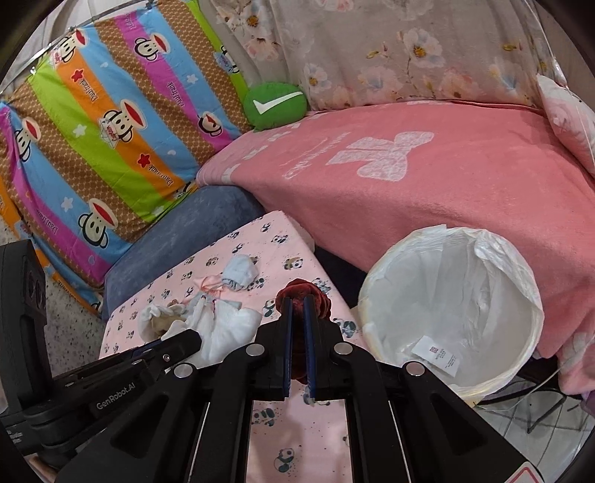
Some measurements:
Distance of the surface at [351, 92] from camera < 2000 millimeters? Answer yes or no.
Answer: yes
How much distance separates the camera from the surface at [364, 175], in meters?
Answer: Estimated at 0.431 meters.
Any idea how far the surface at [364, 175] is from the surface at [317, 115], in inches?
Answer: My estimate is 32.3 inches.
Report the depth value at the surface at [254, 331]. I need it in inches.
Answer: Estimated at 6.4 inches.
